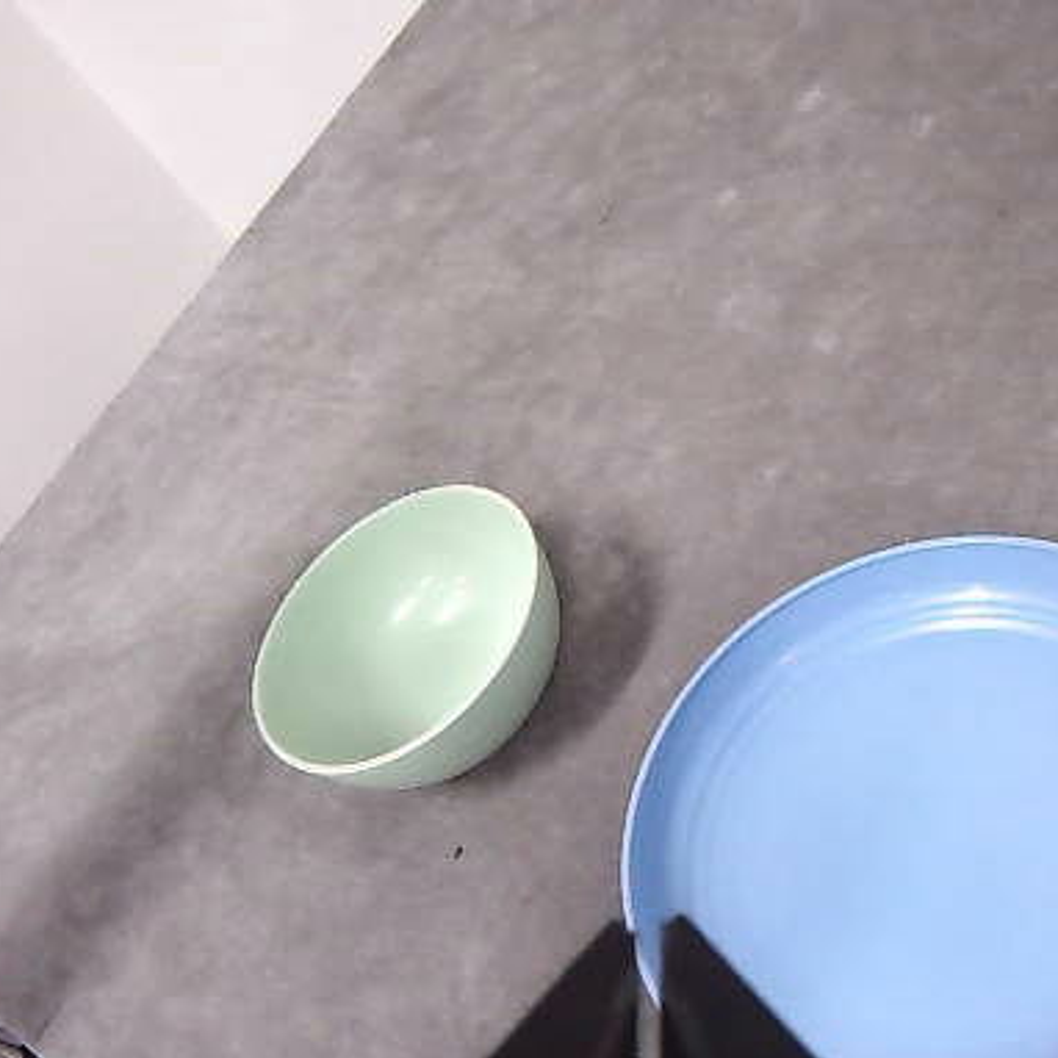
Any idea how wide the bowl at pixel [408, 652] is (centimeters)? The span of the bowl at pixel [408, 652] from edge to edge is 13.3 centimeters.
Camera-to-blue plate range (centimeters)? The photo places the blue plate at a depth of 39.8 centimeters.
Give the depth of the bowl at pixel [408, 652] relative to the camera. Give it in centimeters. The bowl at pixel [408, 652] sits 56.7 centimeters from the camera.
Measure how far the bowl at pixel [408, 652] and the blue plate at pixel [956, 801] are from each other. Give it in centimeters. A string stretched from the bowl at pixel [408, 652] to the blue plate at pixel [956, 801] would measure 27.1 centimeters.
